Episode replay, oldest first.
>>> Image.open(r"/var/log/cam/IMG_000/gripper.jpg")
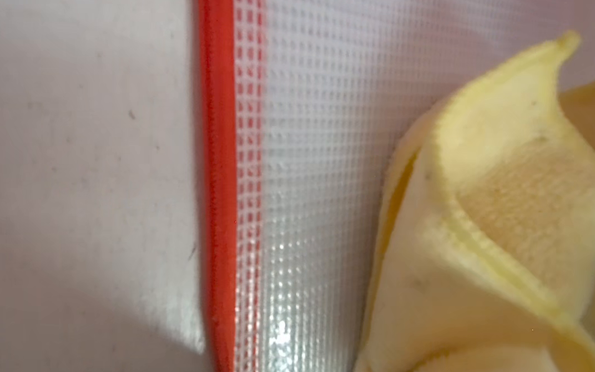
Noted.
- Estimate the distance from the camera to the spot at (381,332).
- approximately 0.106 metres
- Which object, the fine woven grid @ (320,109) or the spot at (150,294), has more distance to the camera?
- the fine woven grid @ (320,109)
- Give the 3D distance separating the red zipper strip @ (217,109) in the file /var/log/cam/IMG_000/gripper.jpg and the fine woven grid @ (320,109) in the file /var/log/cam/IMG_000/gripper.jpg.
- approximately 0.029 metres
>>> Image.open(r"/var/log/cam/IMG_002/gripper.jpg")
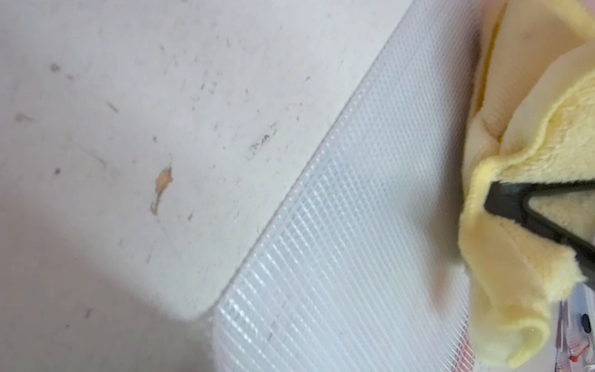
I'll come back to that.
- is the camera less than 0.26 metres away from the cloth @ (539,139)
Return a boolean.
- true
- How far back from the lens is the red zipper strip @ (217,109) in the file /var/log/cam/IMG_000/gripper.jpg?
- approximately 0.082 metres
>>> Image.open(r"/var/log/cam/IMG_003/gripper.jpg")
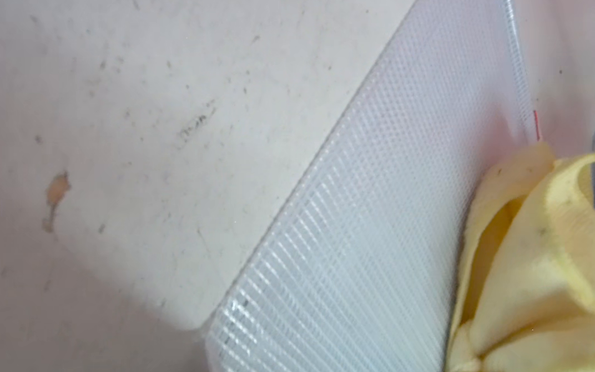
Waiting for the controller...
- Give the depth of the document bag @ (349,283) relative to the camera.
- approximately 0.127 metres
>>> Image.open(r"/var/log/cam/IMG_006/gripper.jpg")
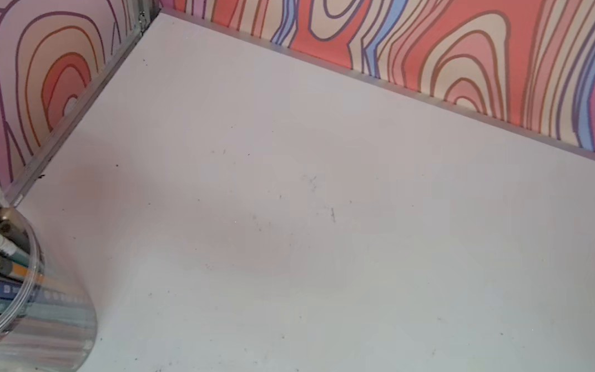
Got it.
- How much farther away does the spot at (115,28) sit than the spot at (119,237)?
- approximately 0.167 metres
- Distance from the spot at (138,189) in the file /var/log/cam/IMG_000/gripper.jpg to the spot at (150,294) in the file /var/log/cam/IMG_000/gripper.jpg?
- approximately 0.023 metres
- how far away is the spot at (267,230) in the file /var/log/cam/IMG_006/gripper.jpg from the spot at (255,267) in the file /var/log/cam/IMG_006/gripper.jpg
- approximately 0.041 metres
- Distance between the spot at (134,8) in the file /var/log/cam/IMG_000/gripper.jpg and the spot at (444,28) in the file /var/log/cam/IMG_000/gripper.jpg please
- approximately 0.093 metres
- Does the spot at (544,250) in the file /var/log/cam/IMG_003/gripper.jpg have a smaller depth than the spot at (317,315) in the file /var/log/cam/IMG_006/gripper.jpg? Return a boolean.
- true
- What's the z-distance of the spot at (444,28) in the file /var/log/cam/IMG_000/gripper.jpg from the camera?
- approximately 0.124 metres
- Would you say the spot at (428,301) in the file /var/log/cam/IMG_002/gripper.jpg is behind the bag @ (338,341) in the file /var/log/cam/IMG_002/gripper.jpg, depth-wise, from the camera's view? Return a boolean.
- true
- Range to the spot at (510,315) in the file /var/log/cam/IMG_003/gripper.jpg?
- approximately 0.176 metres
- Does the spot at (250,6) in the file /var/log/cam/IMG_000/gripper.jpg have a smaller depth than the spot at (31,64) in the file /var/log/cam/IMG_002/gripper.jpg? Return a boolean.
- false
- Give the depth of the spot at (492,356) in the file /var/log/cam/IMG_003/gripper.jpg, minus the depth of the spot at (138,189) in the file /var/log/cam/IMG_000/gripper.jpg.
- 0.105 metres
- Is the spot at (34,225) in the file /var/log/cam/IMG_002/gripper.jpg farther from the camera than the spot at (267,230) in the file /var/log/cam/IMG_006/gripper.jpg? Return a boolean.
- false
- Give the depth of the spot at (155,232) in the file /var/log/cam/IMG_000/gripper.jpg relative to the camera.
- approximately 0.077 metres
